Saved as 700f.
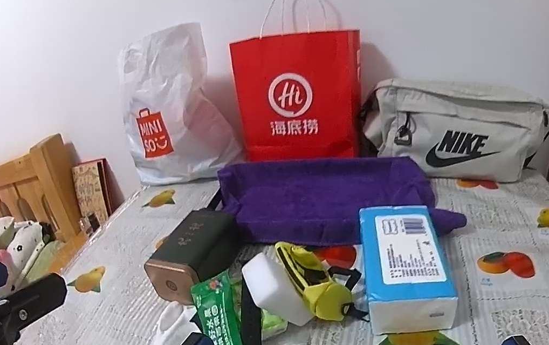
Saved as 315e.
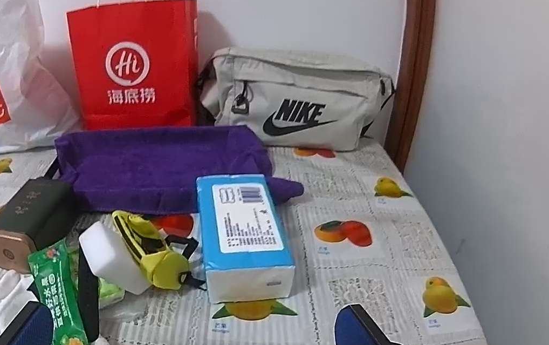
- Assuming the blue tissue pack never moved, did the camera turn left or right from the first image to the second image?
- Right.
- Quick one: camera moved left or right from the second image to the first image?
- Left.
